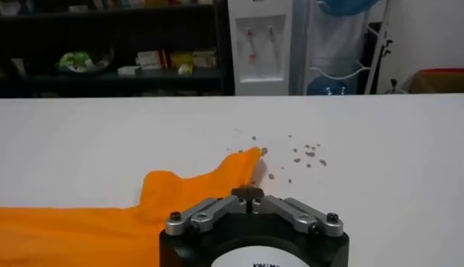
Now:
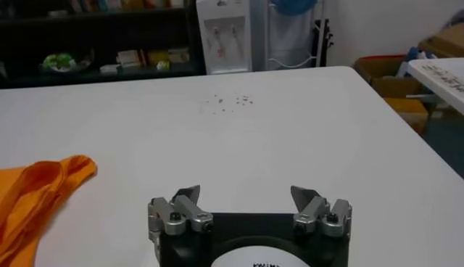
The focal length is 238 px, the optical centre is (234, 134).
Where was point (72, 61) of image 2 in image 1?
[88, 61]
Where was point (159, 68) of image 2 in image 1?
[180, 73]
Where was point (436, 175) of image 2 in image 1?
out of view
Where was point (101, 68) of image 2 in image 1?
[119, 70]
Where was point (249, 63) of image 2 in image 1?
[286, 72]
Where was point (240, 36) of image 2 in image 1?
[278, 39]
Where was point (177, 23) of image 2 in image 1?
[204, 22]
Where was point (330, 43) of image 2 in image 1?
[386, 51]
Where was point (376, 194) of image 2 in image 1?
out of view
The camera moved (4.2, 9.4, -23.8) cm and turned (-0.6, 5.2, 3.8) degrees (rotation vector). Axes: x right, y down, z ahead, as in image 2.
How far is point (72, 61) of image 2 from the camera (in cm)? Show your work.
Same point in image 1: (88, 61)
Lens distortion: small
Corrected for the turn = (88, 61) rotated by (0.6, -5.2, -3.8) degrees = (51, 65)
Parallax in x = 51 − 72 = -21 px
Pixels from centre = 51 − 234 = -183 px
Depth = (focal length × move right − pixels from centre × move ahead) / parallax = (238 × 4.2 − (-183) × (-23.8)) / (-21) = (999.6 − 4355.4) / (-21) = -3355.8 / (-21) = 159.8 cm
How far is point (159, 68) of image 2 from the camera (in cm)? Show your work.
Same point in image 1: (180, 73)
Lens distortion: small
Corrected for the turn = (180, 73) rotated by (0.6, -5.2, -3.8) degrees = (152, 73)
Parallax in x = 152 − 159 = -7 px, too small to triangulate
Depth ≈ 164.4 cm
